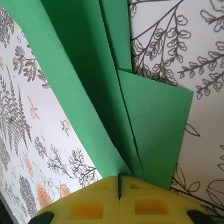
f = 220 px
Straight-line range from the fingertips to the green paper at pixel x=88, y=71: five centimetres.
